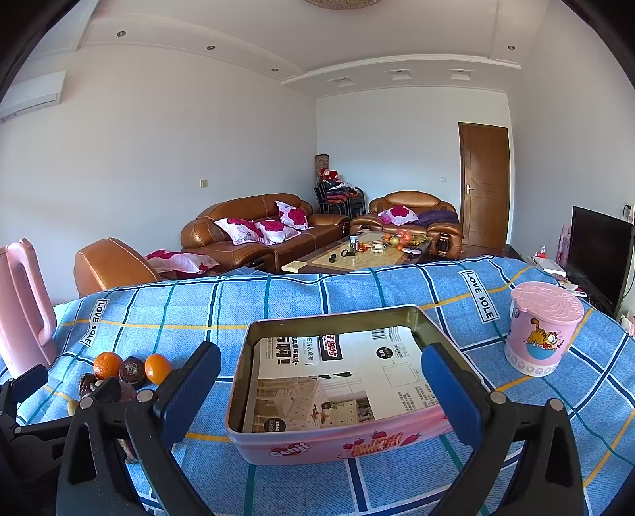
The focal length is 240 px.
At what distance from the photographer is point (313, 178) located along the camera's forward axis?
4282 mm

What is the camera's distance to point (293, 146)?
12.184 ft

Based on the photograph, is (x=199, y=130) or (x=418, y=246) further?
(x=199, y=130)

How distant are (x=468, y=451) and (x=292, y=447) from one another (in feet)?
0.471

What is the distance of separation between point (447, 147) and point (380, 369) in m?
4.300

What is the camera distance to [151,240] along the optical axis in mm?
1994

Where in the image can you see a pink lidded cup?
[544,330]

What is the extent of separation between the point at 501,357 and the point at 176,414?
33.1 centimetres

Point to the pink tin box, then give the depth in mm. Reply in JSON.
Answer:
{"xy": [341, 381], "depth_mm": 235}

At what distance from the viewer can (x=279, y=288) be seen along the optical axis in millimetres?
340

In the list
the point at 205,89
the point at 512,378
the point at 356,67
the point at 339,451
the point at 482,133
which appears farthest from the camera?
the point at 482,133

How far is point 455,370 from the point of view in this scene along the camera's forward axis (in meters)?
0.079

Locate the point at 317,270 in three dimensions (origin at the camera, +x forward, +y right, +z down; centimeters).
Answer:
(148.6, -1.4, -1.7)

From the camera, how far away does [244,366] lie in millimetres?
216

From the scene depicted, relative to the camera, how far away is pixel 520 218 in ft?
9.180

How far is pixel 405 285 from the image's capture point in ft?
1.114

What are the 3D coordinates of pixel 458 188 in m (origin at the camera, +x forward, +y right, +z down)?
(3.441, 2.322, -1.418)

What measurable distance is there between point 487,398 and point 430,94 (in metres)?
4.711

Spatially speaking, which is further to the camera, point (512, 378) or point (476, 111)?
point (476, 111)
